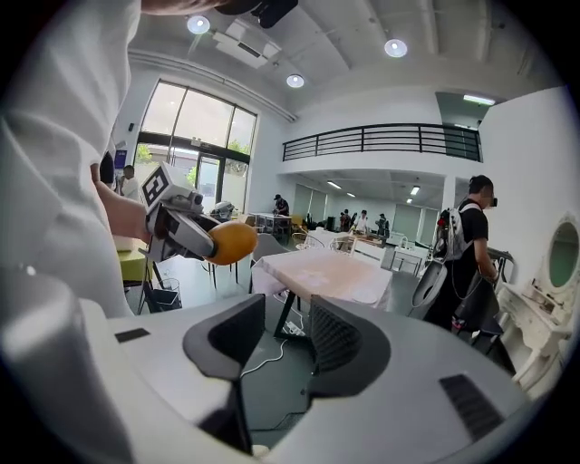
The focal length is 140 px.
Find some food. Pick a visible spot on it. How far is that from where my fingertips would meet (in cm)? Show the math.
Where the fingertips would meet: at (281, 293), depth ≈ 10.7 cm
Food: at (230, 242), depth ≈ 18.5 cm
Forward = object depth − fingertip depth = 18.5 − 10.7 = 7.8 cm
Right of the fingertips ≈ -7.7 cm
Down from the fingertips ≈ -3.4 cm
Total distance = √(forward² + right² + down²) = √(7.8² + (-7.7)² + (-3.4)²) = 11.5 cm
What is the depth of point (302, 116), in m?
4.528
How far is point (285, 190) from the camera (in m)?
5.848
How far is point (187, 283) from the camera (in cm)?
151.7
